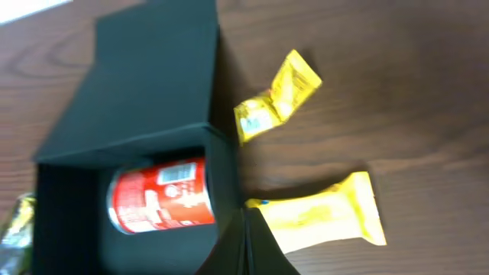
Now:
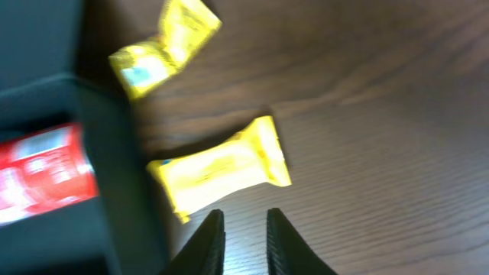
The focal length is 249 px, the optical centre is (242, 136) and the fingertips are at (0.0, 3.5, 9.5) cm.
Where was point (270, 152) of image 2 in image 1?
[365, 208]
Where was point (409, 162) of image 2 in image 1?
out of view
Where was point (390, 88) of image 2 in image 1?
out of view
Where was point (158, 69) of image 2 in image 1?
[266, 121]
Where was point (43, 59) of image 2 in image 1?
[188, 110]
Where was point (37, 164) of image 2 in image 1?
[170, 190]
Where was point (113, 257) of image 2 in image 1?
out of view
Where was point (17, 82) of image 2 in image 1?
[169, 126]
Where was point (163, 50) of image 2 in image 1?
[271, 105]
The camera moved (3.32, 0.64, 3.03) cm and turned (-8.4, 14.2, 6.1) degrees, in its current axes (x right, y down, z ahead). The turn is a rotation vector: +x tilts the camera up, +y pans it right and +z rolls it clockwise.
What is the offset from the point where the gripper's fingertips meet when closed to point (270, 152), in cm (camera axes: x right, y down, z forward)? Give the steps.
In image 1: (365, 208)
Lens distortion: small, but the point shifts too little to triangulate reliably
Estimated depth ≈ 22.5 cm
Right of the camera = (x - centre x) · depth / focal length = (270 - 242) · 22.5 / 249 = 2.5 cm
Down from the camera = (y - centre y) · depth / focal length = (152 - 136) · 22.5 / 249 = 1.4 cm
Offset = (right, down, depth) - fingertips = (2.5, 1.4, 22.5) - (0.0, 3.5, 9.5) = (2.5, -2.1, 13.0) cm
Between the fingers? no
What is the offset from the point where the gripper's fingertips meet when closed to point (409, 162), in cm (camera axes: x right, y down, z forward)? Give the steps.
In image 1: out of view, so can't triangulate
Estimated depth ≈ 23.9 cm
Right of the camera ≈ 16.2 cm
Down from the camera ≈ 2.5 cm
Offset = (right, down, depth) - fingertips = (16.2, 2.5, 23.9) - (0.0, 3.5, 9.5) = (16.2, -1.0, 14.4) cm
Between the fingers? no
